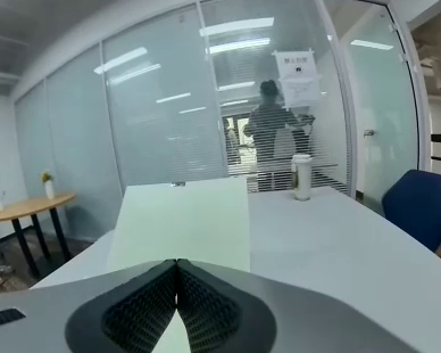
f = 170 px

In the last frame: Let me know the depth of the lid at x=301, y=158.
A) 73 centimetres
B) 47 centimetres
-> A) 73 centimetres
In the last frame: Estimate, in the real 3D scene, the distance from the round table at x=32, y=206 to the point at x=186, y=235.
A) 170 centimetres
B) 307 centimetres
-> A) 170 centimetres
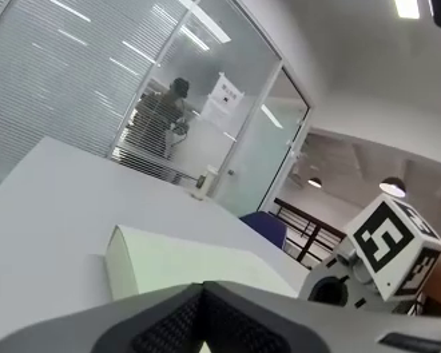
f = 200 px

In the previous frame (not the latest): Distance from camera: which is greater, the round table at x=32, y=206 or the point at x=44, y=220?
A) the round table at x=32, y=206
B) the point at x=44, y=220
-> B) the point at x=44, y=220
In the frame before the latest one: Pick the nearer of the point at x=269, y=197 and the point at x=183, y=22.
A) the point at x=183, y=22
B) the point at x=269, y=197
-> B) the point at x=269, y=197
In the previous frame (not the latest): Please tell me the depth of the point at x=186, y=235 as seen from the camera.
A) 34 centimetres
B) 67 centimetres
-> A) 34 centimetres
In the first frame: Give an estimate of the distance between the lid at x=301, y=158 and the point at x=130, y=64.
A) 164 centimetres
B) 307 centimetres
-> A) 164 centimetres
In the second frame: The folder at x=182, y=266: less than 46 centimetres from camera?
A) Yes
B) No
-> A) Yes
